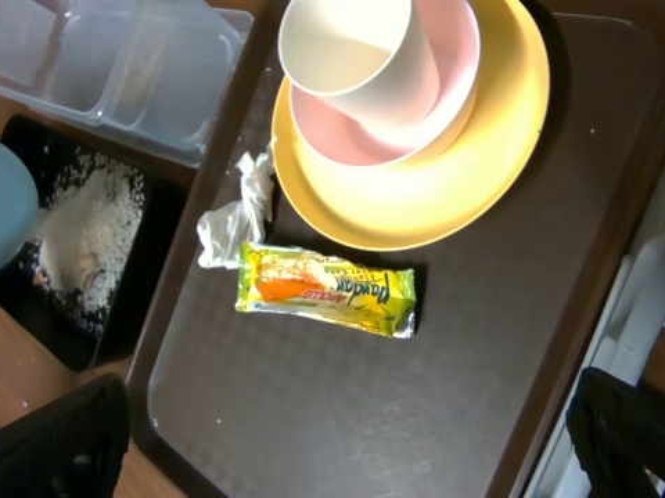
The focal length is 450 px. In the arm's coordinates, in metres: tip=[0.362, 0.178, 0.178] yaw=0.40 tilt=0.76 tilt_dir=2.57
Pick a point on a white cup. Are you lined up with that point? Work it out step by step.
White cup: at (347, 49)
Going straight down, the gripper lands at: (496, 360)
Gap right in the image: about -0.051 m
Gap up in the image: about 0.159 m
Image right, in the arm's axes = (cos(yaw), sin(yaw)) = (cos(0.40), sin(0.40)) = (0.921, 0.389)
Image up, in the arm's axes = (-sin(yaw), cos(yaw)) = (-0.389, 0.921)
Move = gap right * image right + gap up * image up = -0.051 * (0.921, 0.389) + 0.159 * (-0.389, 0.921) = (-0.109, 0.127) m
New position = tip + move = (0.362, 0.178) + (-0.109, 0.127) = (0.253, 0.305) m
Length of the move = sqrt((-0.109)^2 + 0.127^2) = 0.167 m
Lined up (within 0.02 m)? 0.167 >= 0.02, so no
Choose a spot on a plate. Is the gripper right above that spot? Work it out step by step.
Plate: at (499, 154)
Going straight down, the gripper lands at: (496, 360)
Gap right in the image: about 0.009 m
Gap up in the image: about 0.119 m
Image right, in the arm's axes = (cos(yaw), sin(yaw)) = (cos(0.40), sin(0.40)) = (0.921, 0.389)
Image up, in the arm's axes = (-sin(yaw), cos(yaw)) = (-0.389, 0.921)
Move = gap right * image right + gap up * image up = 0.009 * (0.921, 0.389) + 0.119 * (-0.389, 0.921) = (-0.038, 0.113) m
New position = tip + move = (0.362, 0.178) + (-0.038, 0.113) = (0.324, 0.291) m
Length of the move = sqrt((-0.038)^2 + 0.113^2) = 0.119 m
Lined up (within 0.02 m)? 0.119 >= 0.02, so no
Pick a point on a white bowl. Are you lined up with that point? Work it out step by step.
White bowl: at (441, 105)
Going straight down, the gripper lands at: (496, 360)
Gap right in the image: about -0.016 m
Gap up in the image: about 0.141 m
Image right, in the arm's axes = (cos(yaw), sin(yaw)) = (cos(0.40), sin(0.40)) = (0.921, 0.389)
Image up, in the arm's axes = (-sin(yaw), cos(yaw)) = (-0.389, 0.921)
Move = gap right * image right + gap up * image up = -0.016 * (0.921, 0.389) + 0.141 * (-0.389, 0.921) = (-0.070, 0.124) m
New position = tip + move = (0.362, 0.178) + (-0.070, 0.124) = (0.292, 0.302) m
Length of the move = sqrt((-0.070)^2 + 0.124^2) = 0.142 m
Lined up (within 0.02 m)? 0.142 >= 0.02, so no
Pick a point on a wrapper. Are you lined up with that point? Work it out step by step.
Wrapper: at (326, 289)
Going straight down, the gripper lands at: (496, 360)
Gap right in the image: about -0.107 m
Gap up in the image: about 0.043 m
Image right, in the arm's axes = (cos(yaw), sin(yaw)) = (cos(0.40), sin(0.40)) = (0.921, 0.389)
Image up, in the arm's axes = (-sin(yaw), cos(yaw)) = (-0.389, 0.921)
Move = gap right * image right + gap up * image up = -0.107 * (0.921, 0.389) + 0.043 * (-0.389, 0.921) = (-0.115, -0.002) m
New position = tip + move = (0.362, 0.178) + (-0.115, -0.002) = (0.247, 0.176) m
Length of the move = sqrt((-0.115)^2 + (-0.002)^2) = 0.115 m
Lined up (within 0.02 m)? 0.115 >= 0.02, so no
